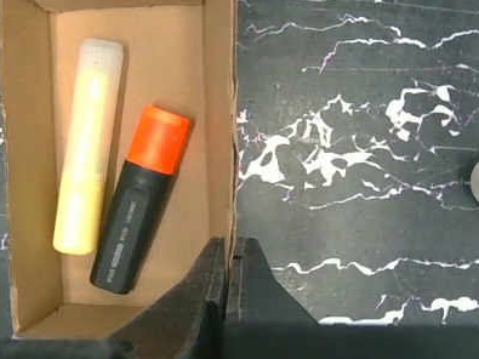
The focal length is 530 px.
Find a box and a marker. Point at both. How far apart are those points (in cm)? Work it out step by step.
Box: pixel (153, 3), depth ≈ 28.3 cm
Marker: pixel (163, 127), depth ≈ 27.0 cm
Gap in the image plane ≈ 6.9 cm
Depth gap = 28.3 - 27.0 = 1.3 cm
Distance = sqrt(gap in the image plane^2 + depth gap^2) = sqrt(6.9^2 + 1.3^2) = 7.0 cm
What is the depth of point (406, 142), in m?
0.312
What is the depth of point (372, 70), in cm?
30.8
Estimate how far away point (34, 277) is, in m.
0.270
